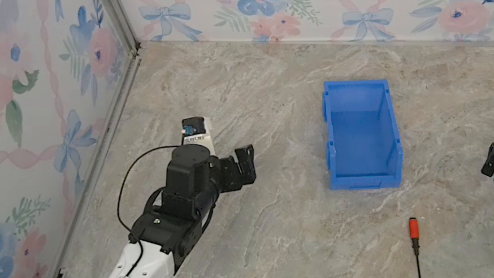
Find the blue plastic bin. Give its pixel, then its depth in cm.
(363, 139), 104.7 cm
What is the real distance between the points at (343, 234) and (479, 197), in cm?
31.4
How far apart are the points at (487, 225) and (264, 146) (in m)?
0.524
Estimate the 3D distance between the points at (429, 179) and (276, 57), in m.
0.525
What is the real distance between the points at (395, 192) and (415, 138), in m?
0.157
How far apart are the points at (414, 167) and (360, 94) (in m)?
0.248
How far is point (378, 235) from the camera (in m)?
0.882
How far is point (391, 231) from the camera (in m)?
0.887
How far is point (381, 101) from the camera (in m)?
1.017
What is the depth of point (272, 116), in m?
1.074
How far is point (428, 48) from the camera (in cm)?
121.7
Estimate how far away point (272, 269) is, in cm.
84.2
